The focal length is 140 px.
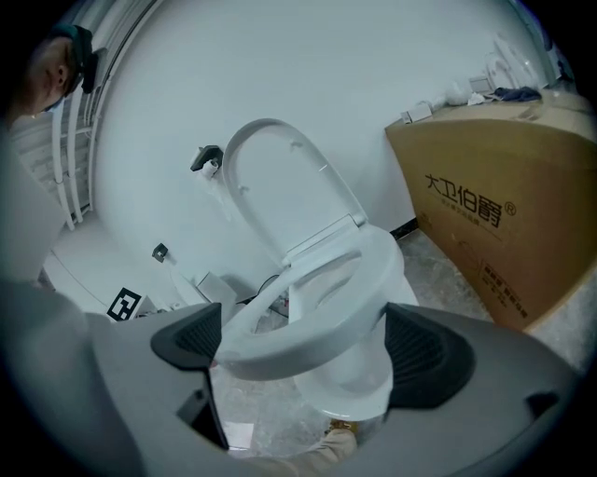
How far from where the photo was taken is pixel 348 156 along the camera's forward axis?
2.016 ft

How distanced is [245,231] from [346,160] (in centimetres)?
72.9

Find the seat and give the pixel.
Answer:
[312,320]

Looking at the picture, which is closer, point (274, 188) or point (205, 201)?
point (274, 188)

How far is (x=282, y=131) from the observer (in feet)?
1.39

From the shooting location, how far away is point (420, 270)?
60.4 cm

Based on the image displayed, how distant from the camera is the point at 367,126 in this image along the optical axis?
52.1 cm

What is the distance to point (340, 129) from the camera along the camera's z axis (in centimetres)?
54.7

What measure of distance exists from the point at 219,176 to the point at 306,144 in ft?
1.80

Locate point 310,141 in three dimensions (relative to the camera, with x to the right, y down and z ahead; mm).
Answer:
(40, -305, 395)

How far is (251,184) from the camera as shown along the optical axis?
0.51 m

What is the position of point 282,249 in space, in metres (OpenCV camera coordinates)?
(-0.065, 0.051, 0.592)

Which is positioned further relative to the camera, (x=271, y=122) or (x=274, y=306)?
(x=274, y=306)

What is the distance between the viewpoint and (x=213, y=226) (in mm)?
900

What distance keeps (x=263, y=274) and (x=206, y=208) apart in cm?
65.4

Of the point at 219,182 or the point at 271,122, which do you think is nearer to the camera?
the point at 271,122

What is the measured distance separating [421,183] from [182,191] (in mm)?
1359

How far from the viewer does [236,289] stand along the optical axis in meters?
1.27
